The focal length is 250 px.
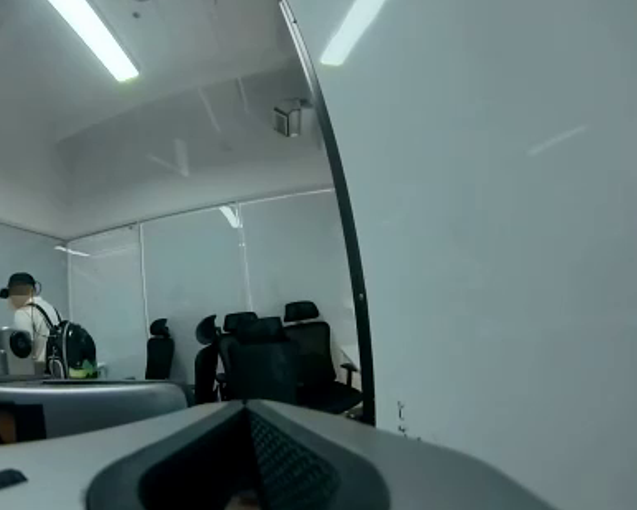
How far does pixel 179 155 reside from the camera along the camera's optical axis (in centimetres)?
238.7

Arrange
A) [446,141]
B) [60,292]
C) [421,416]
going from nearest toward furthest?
[446,141]
[421,416]
[60,292]

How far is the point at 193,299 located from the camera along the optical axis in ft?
7.18

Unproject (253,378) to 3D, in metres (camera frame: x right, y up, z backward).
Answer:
(-0.407, -0.838, -1.510)

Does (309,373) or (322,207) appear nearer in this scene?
(309,373)

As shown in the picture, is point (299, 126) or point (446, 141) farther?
point (299, 126)

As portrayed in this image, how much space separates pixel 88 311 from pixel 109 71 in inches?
97.20

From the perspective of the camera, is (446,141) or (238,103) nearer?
(446,141)

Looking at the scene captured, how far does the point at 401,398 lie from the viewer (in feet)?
0.55

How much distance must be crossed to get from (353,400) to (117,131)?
3.80 metres

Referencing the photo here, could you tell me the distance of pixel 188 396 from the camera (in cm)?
8.7

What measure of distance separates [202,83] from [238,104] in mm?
455

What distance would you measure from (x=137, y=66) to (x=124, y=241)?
5.945ft

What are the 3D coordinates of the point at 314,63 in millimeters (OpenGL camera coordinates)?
(7, 207, -244)

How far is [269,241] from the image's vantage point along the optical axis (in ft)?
7.87

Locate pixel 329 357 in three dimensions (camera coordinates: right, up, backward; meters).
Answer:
(0.123, -0.898, -2.137)

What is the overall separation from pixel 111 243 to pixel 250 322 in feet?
6.52

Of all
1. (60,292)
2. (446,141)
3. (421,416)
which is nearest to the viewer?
(446,141)

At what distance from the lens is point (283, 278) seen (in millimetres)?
2354

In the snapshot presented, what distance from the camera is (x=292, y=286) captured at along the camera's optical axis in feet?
7.72

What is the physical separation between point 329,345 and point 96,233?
9.429ft

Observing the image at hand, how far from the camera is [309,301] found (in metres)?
2.32

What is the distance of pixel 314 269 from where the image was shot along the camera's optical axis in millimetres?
2410
